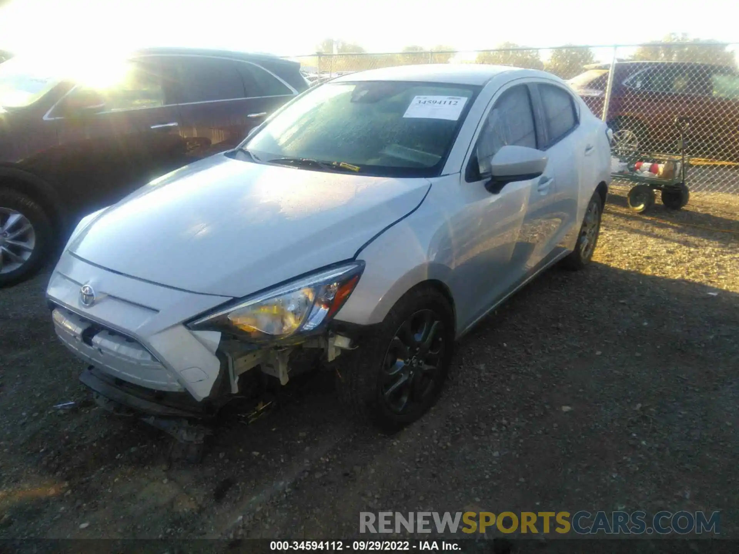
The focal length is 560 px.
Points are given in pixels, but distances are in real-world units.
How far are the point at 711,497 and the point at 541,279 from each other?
254cm

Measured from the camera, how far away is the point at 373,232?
2398 millimetres

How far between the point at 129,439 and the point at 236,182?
1398mm

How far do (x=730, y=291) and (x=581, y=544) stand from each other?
10.8 ft

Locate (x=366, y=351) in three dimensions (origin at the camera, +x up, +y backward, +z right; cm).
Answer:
(-31, -236, -1)

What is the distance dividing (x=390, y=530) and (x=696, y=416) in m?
1.80

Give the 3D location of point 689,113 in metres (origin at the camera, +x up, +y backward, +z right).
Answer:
(3.04, -10.42, 5.95)

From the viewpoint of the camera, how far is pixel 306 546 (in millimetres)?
2211

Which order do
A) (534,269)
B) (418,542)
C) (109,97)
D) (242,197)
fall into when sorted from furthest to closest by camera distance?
1. (109,97)
2. (534,269)
3. (242,197)
4. (418,542)

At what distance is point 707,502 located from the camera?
94.3 inches

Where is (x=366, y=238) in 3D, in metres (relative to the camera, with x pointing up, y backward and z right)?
(0.16, -2.36, -0.01)

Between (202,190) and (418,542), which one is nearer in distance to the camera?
(418,542)

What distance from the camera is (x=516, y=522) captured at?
232cm

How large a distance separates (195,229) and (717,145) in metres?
10.8

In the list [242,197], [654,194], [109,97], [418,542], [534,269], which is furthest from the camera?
[654,194]

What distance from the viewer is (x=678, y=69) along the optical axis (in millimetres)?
10453

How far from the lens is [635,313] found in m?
4.14

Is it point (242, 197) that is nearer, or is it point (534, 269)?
point (242, 197)

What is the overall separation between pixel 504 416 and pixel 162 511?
5.61 feet

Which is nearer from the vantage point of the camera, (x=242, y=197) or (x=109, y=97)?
(x=242, y=197)

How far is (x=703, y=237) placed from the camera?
6.04 metres

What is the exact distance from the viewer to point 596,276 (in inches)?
192

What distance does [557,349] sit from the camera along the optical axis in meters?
3.63
